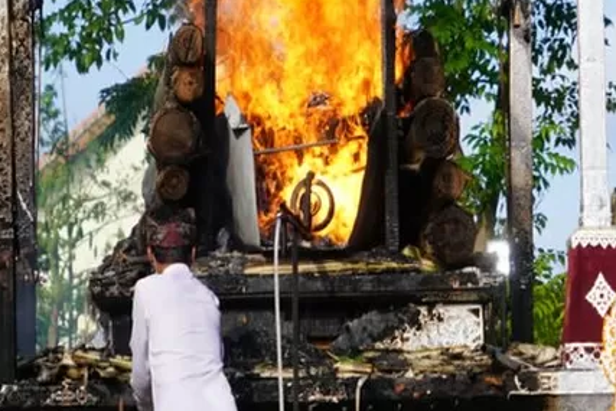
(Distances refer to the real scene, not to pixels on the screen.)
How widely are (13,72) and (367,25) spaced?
10.4 feet

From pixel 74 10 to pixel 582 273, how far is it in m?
13.9

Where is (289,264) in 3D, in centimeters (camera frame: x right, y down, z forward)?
(-11, 35, 1302)

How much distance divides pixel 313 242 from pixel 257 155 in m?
0.80

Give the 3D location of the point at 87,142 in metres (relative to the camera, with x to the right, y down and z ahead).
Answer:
(-5.66, -1.63, 56.68)

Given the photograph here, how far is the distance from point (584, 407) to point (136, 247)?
10.9 feet

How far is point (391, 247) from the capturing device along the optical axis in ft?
43.9

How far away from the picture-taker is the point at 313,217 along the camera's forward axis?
45.9 feet

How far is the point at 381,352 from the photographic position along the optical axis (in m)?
12.3

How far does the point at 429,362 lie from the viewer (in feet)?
38.9

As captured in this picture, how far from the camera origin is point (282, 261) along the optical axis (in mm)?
13077

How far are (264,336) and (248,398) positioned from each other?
1325 mm

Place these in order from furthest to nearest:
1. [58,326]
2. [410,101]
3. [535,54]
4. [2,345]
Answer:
[58,326] > [535,54] > [410,101] > [2,345]

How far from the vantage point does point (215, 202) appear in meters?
13.7

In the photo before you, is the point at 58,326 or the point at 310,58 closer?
the point at 310,58

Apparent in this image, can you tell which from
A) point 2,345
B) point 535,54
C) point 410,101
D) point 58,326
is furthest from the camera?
point 58,326

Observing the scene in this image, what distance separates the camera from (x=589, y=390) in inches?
453

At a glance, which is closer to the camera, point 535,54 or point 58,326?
point 535,54

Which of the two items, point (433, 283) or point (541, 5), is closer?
point (433, 283)

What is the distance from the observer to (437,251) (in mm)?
13445

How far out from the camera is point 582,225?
1199 centimetres

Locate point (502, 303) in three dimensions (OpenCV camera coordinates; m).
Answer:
(1.19, 0.60, 13.56)

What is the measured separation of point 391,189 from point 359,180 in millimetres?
755
